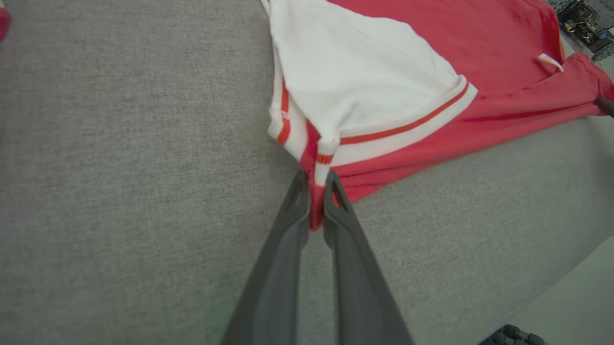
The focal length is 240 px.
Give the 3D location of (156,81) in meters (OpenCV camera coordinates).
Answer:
(-0.078, -0.043, 0.120)

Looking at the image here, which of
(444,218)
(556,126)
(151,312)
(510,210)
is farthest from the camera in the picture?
(556,126)

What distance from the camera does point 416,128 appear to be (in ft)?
0.524

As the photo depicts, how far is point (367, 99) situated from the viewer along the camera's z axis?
0.148 meters

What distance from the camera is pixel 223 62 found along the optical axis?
0.136 m

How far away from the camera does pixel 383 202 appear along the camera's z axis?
0.139 metres

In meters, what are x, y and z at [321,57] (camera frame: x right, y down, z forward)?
(0.009, -0.068, 0.148)

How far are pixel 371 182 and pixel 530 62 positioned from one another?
0.280m

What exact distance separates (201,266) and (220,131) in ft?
0.213

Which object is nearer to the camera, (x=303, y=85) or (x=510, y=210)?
(x=303, y=85)

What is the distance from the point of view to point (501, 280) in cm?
16.0

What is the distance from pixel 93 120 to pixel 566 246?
36.3 centimetres

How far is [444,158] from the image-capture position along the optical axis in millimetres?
163

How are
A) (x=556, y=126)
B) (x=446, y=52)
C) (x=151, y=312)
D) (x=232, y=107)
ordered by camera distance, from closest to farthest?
(x=151, y=312) < (x=232, y=107) < (x=446, y=52) < (x=556, y=126)

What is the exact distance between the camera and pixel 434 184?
0.511 ft

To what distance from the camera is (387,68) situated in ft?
0.540

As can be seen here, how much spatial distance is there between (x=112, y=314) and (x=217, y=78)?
12.0cm

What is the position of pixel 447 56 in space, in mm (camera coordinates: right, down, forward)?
(126, -97, 206)

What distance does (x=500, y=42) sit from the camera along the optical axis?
247 mm

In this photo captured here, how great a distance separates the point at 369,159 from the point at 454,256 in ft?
0.279

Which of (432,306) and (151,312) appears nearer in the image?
(151,312)

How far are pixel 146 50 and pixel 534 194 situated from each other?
12.00 inches

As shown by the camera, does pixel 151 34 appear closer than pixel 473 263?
Yes
